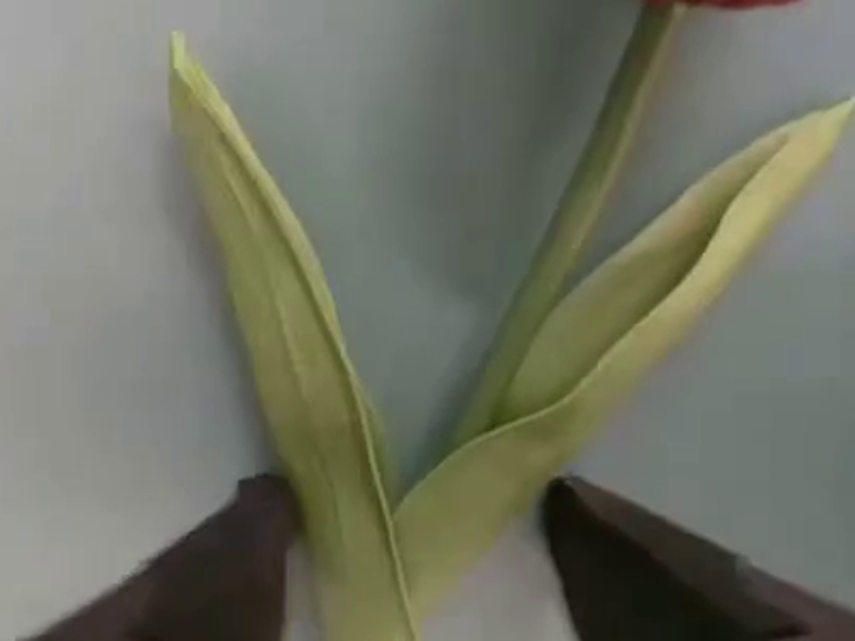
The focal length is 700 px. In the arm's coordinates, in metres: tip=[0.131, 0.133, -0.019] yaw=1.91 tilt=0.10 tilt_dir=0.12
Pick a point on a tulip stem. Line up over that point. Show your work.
Tulip stem: at (568, 234)
Spot straight below the gripper: (438, 504)
Gap right in the picture ≈ 0.012 m
Gap up in the picture ≈ 0.044 m
Picture right, in the arm's axes = (cos(yaw), sin(yaw)) = (cos(1.91), sin(1.91)) = (-0.333, 0.943)
Picture up, in the arm's axes = (-sin(yaw), cos(yaw)) = (-0.943, -0.333)
Move = gap right × picture right + gap up × picture up = 0.012 × (-0.333, 0.943) + 0.044 × (-0.943, -0.333) = (-0.045, -0.003) m
New position = tip + move = (0.131, 0.133) + (-0.045, -0.003) = (0.086, 0.130) m
Length of the move = √((-0.045)² + (-0.003)²) = 0.045 m
Lined up before the move (within 0.02 m)? 0.045 ≥ 0.02, so no
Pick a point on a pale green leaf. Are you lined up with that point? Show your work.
Pale green leaf: at (318, 408)
Spot straight below the gripper: (438, 504)
Gap right in the picture ≈ -0.016 m
Gap up in the picture ≈ 0.023 m
Picture right, in the arm's axes = (cos(yaw), sin(yaw)) = (cos(1.91), sin(1.91)) = (-0.333, 0.943)
Picture up, in the arm's axes = (-sin(yaw), cos(yaw)) = (-0.943, -0.333)
Move = gap right × picture right + gap up × picture up = -0.016 × (-0.333, 0.943) + 0.023 × (-0.943, -0.333) = (-0.016, -0.023) m
New position = tip + move = (0.131, 0.133) + (-0.016, -0.023) = (0.115, 0.110) m
Length of the move = √((-0.016)² + (-0.023)²) = 0.028 m
Lined up (within 0.02 m)? 0.028 ≥ 0.02, so no
